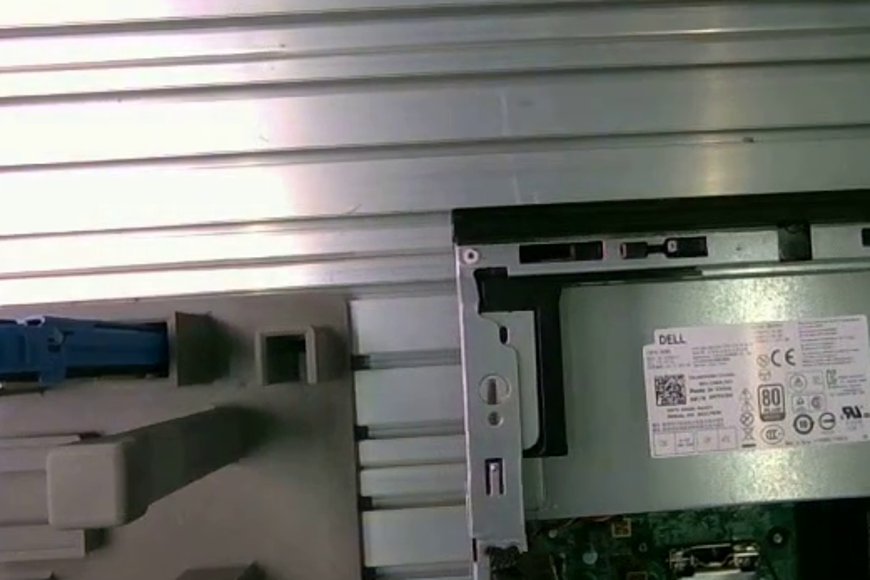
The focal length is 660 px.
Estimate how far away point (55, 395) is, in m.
0.361
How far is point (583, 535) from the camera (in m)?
0.352
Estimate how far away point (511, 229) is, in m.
0.208
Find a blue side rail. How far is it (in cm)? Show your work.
Pixel: (42, 351)
Edges: (58, 318), (58, 381)
Apparent size = 381 - 318 = 63 px
Real size ≈ 2.4 cm
Depth = focal length × real size / apparent size = 660 × 2.4 / 63 = 25.1 cm
